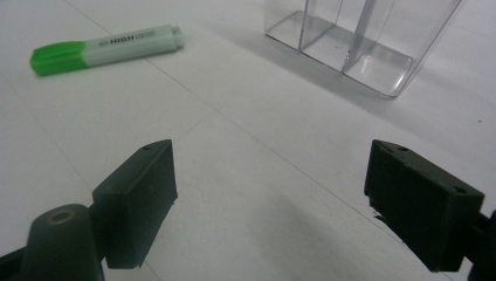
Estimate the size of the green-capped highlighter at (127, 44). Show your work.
True span ≈ 12.0 cm
Edges: (31, 63), (181, 34)
Apparent span = √((181 - 31)² + (63 - 34)²) = 153 px
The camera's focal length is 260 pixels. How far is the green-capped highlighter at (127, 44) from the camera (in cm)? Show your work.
Distance from the camera = focal length · true span / apparent span = 260 · 12.0 / 153 = 20.4 cm
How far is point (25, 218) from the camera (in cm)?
14.2
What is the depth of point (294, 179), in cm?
15.2
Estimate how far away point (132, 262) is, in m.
0.067
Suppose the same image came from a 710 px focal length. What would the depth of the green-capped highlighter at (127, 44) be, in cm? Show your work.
Distance from the camera = focal length · true span / apparent span = 710 · 12.0 / 153 = 55.7 cm
